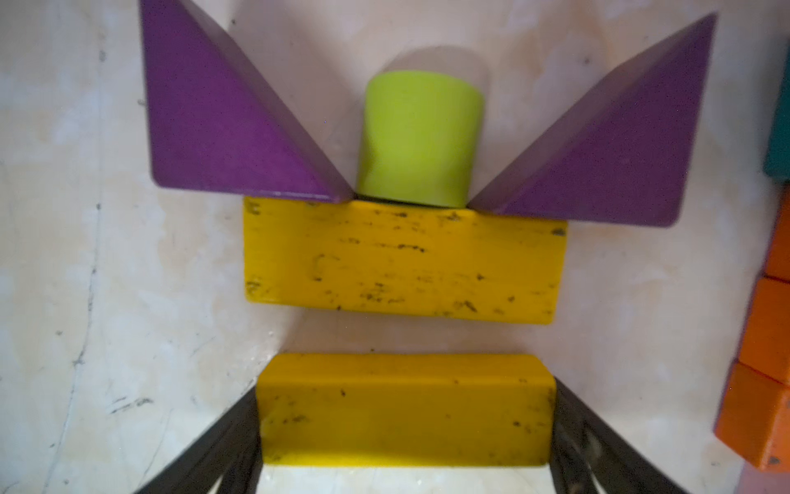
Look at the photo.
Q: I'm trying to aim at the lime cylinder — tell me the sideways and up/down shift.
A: right by 0.2 inches; up by 3.1 inches
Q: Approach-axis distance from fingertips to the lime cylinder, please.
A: about 0.5 inches
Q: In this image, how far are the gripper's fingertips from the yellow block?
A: about 0.6 inches
